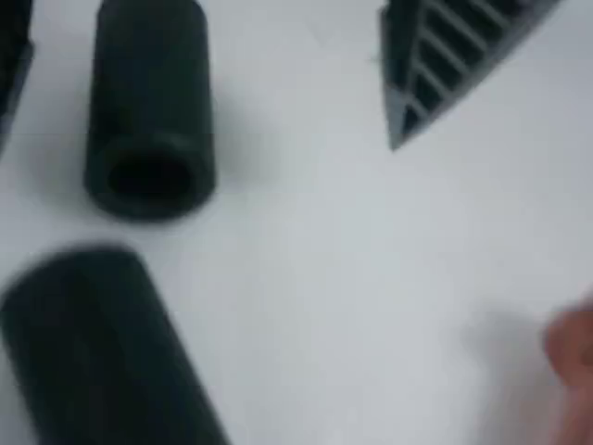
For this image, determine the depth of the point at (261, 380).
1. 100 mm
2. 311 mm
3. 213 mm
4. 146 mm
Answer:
3.
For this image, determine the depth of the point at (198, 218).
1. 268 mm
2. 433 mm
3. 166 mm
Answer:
3.
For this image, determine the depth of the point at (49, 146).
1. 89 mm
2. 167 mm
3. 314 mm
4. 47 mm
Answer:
2.
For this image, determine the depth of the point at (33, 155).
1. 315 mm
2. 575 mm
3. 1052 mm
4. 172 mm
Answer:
4.
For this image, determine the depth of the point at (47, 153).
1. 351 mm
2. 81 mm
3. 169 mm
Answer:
3.
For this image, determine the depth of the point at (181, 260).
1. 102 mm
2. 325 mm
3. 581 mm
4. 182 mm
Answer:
4.
